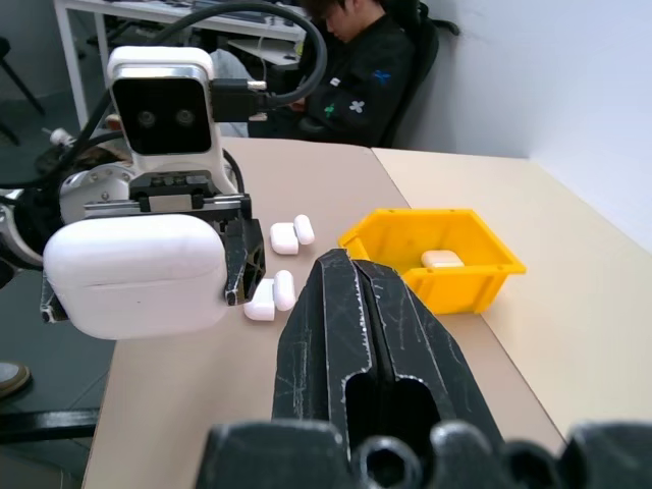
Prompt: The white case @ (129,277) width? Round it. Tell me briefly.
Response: Maybe 0.05 meters.

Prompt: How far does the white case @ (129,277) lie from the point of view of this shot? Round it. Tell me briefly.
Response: 0.11 meters.

